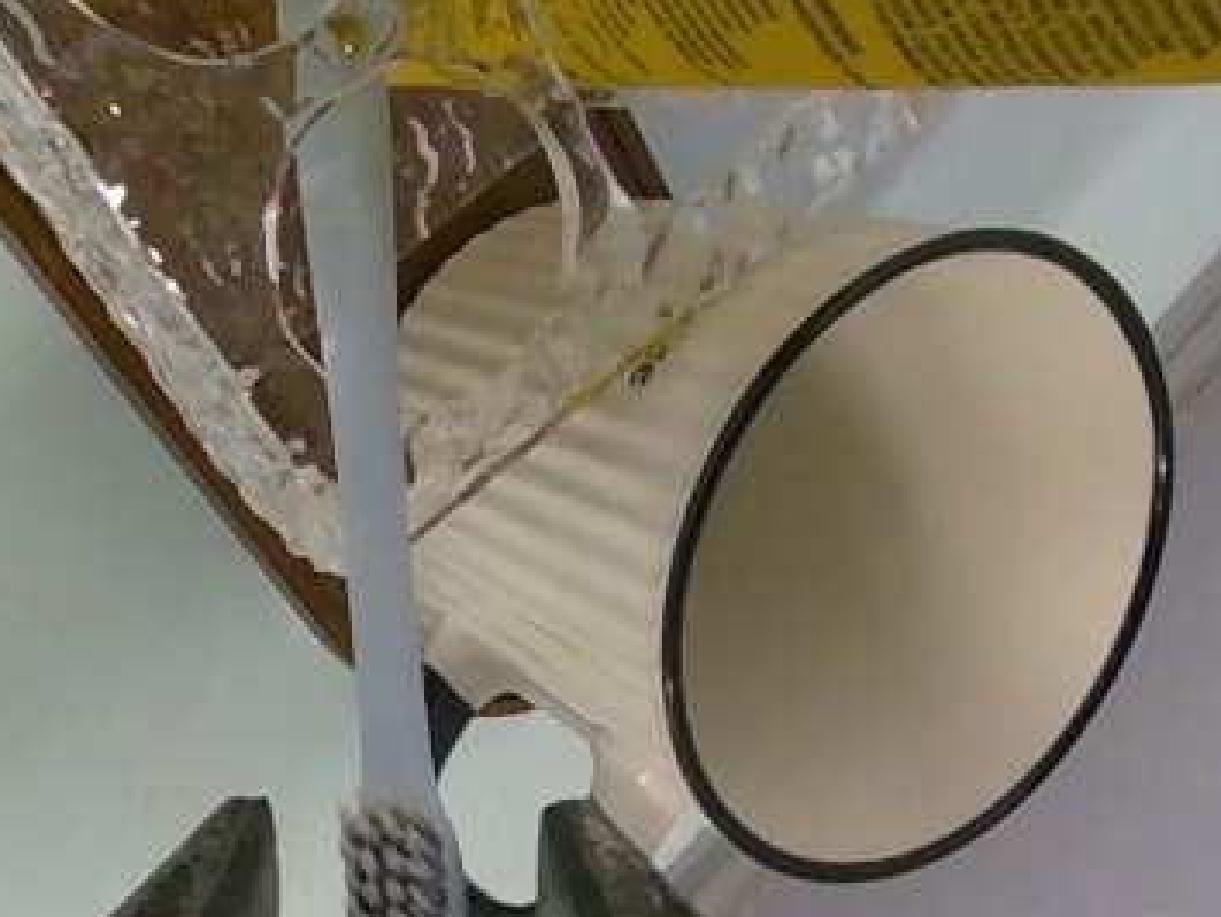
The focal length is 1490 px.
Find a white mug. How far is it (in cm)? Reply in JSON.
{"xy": [867, 563], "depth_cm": 21.5}
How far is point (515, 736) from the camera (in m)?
0.317
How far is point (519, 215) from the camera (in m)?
0.243
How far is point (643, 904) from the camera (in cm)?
11.0
